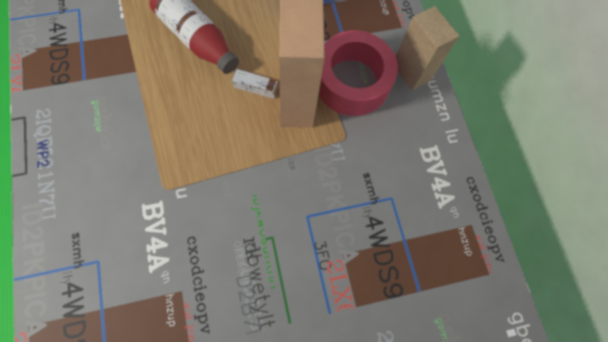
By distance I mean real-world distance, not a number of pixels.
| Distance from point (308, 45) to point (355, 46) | 191 millimetres |
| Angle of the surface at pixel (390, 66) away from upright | 90° |
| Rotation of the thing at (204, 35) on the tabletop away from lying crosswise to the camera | 47° |
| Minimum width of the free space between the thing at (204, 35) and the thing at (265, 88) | 6 millimetres |
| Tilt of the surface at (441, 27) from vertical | 90° |
